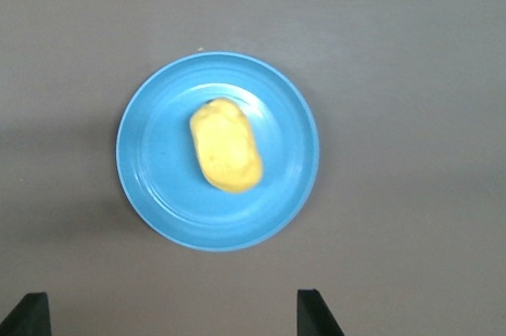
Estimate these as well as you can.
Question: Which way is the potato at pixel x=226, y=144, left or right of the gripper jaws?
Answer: right

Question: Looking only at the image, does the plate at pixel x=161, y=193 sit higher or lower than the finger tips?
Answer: higher

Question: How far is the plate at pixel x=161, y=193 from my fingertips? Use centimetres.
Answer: 26.6cm

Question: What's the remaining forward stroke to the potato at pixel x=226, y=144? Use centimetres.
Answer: 22.1cm

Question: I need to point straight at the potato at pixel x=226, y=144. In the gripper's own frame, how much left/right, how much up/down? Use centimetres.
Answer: right 3.5cm, up 3.5cm

